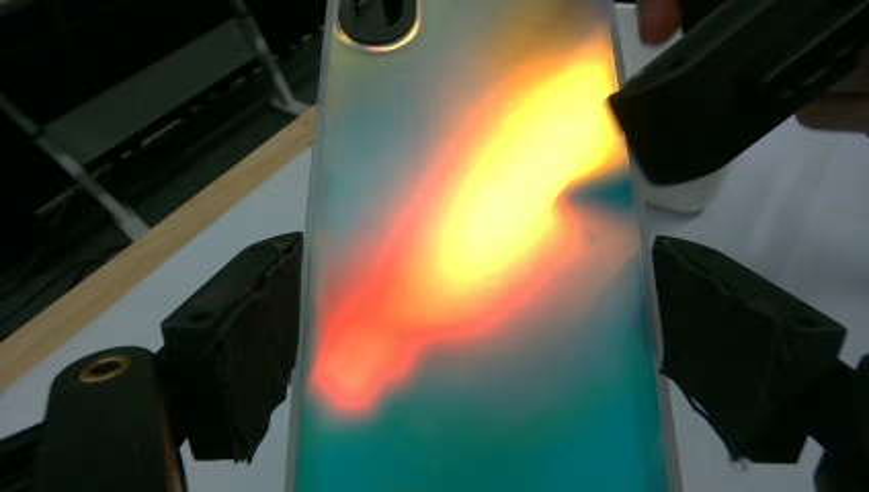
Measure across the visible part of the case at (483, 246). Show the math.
Real span ≈ 6.4 cm
Edge pixels: (306, 246), (642, 246)
Span in pixels = 642 - 306 = 336 px
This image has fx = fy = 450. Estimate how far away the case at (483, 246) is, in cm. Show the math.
Distance = focal length × real span / span in pixels = 450 × 6.4 / 336 = 8.6 cm
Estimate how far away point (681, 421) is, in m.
0.22
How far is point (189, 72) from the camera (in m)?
1.55
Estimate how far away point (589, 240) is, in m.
0.09
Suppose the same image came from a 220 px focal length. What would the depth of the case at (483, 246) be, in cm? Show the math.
Distance = focal length × real span / span in pixels = 220 × 6.4 / 336 = 4.2 cm
